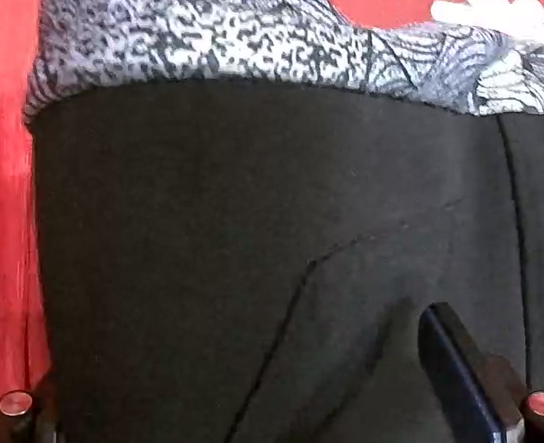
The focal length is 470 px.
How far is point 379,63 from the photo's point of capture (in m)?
0.138

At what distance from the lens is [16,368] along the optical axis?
186 mm

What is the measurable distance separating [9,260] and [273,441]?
14.9 centimetres

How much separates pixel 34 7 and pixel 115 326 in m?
0.192

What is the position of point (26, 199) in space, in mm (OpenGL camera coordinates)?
(-113, 8, -197)

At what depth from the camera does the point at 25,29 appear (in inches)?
7.90

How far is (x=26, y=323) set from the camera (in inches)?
7.57

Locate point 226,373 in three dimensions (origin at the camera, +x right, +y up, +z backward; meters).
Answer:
(-0.010, -0.034, -0.102)

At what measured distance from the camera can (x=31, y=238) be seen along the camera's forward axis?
197 mm

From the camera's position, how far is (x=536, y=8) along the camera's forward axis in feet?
1.194

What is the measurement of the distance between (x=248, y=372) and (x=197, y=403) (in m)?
0.013

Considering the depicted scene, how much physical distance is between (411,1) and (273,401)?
27.8 centimetres

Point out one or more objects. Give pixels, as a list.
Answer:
- grey patterned waistband (216,21)
- folded black pants (278,213)

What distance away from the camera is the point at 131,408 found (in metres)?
0.094

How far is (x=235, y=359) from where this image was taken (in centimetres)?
10.3
